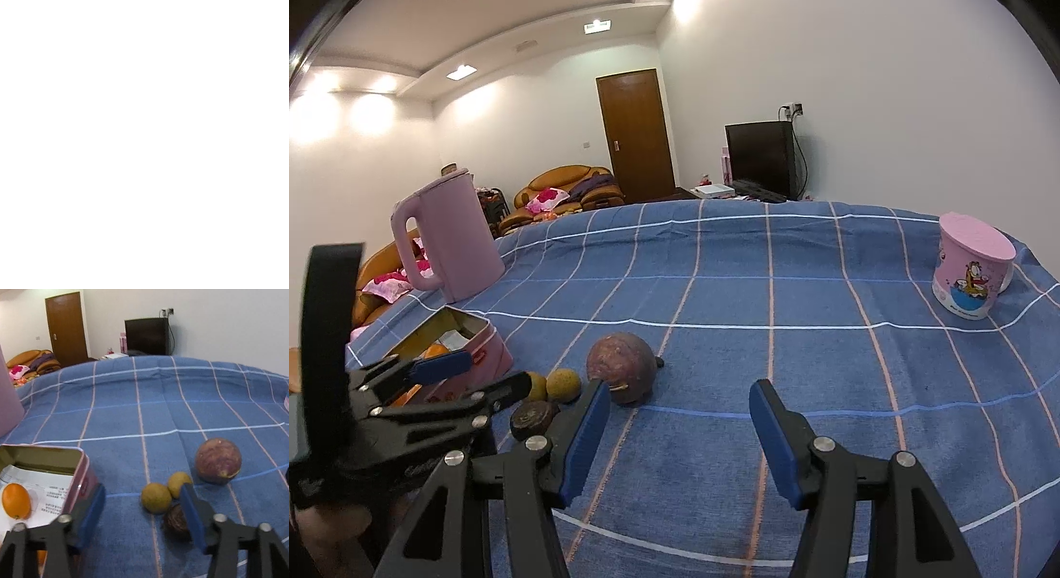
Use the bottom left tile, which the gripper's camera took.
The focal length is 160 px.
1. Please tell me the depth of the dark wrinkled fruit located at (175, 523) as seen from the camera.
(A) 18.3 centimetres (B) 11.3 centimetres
B
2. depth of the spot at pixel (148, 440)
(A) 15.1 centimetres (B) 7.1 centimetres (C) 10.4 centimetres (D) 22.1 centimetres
D
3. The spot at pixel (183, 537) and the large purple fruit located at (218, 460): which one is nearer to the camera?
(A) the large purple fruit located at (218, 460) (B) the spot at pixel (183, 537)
B
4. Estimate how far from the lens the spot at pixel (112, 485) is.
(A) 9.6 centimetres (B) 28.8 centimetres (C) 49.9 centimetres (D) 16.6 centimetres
D
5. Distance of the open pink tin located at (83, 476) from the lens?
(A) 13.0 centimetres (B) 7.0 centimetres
A
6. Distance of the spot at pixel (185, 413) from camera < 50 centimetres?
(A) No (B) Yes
B
